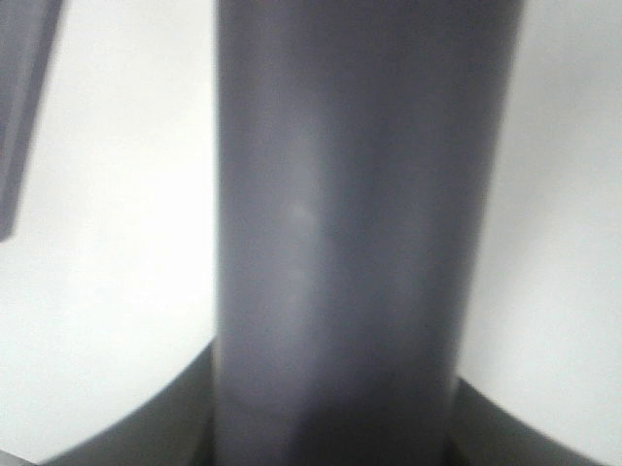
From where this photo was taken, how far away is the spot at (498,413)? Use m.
0.075 m
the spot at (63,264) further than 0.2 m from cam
yes
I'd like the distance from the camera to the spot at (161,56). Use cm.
26.4 cm
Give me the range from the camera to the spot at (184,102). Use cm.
26.7 cm
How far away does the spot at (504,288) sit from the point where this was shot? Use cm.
25.9 cm
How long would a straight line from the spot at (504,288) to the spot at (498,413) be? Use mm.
199 mm
